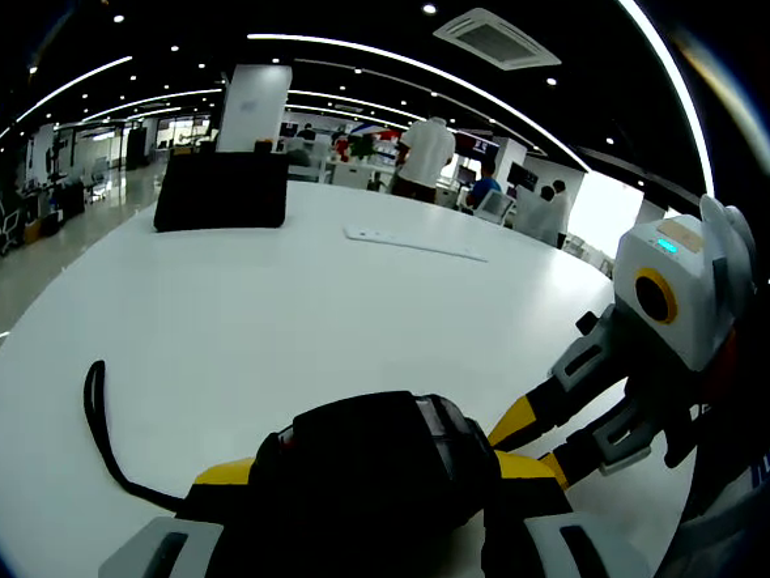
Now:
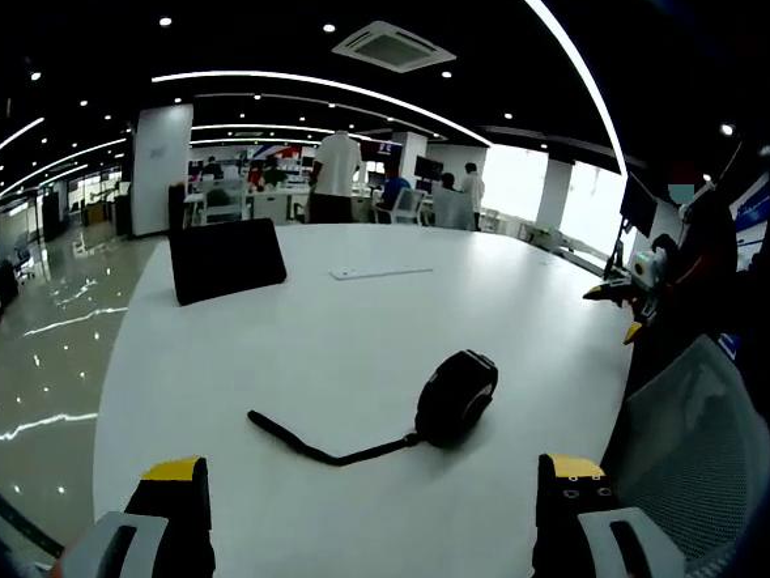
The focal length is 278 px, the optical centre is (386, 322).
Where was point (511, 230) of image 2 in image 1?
[594, 263]
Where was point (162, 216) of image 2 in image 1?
hidden
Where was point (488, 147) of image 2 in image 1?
[585, 172]
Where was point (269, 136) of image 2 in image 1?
[370, 115]
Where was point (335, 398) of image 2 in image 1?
[197, 386]
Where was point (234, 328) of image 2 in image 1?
[178, 263]
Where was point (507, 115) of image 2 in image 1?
[609, 140]
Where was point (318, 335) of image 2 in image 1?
[256, 292]
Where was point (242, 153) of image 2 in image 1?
[340, 126]
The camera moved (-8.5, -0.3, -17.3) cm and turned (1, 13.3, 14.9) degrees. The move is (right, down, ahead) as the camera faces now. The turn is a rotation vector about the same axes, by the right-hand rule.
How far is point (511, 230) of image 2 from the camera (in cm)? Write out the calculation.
Same point in image 1: (594, 263)
Lens distortion: too large to triangulate
Depth ≈ 534.2 cm
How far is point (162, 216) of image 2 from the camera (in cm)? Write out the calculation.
Same point in image 1: hidden, so can't triangulate
Depth ≈ 333.5 cm
